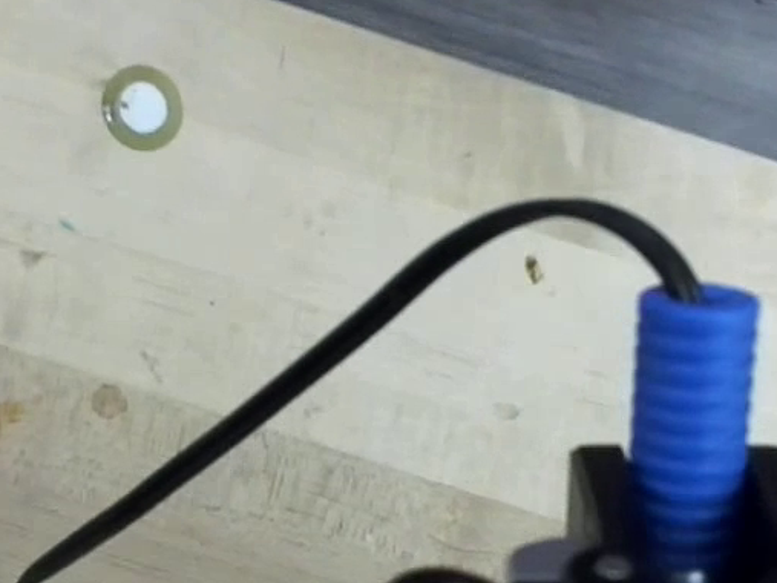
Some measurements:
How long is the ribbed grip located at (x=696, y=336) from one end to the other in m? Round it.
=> 0.04 m
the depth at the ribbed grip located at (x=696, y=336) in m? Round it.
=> 0.15 m
